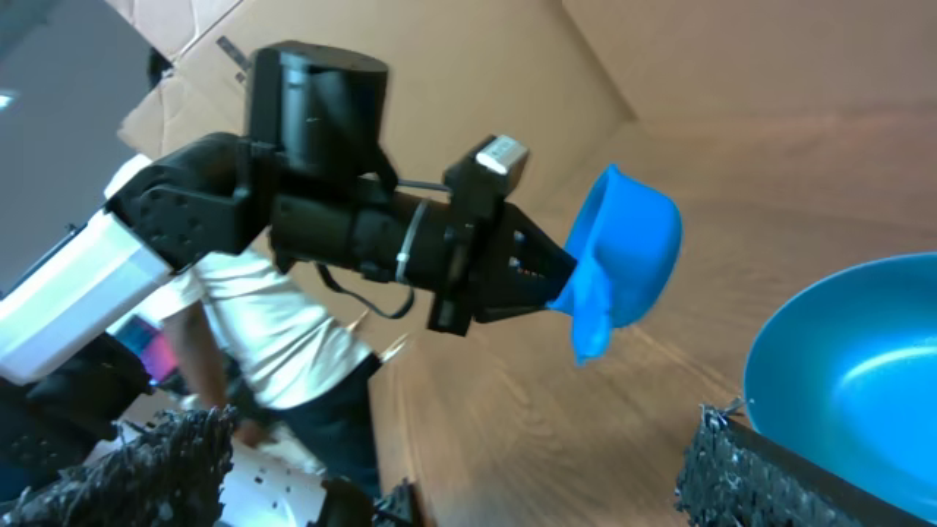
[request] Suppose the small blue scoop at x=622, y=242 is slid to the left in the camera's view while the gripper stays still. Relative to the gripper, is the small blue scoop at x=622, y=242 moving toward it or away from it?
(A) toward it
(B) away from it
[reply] A
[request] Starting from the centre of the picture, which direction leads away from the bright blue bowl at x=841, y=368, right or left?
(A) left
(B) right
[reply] A
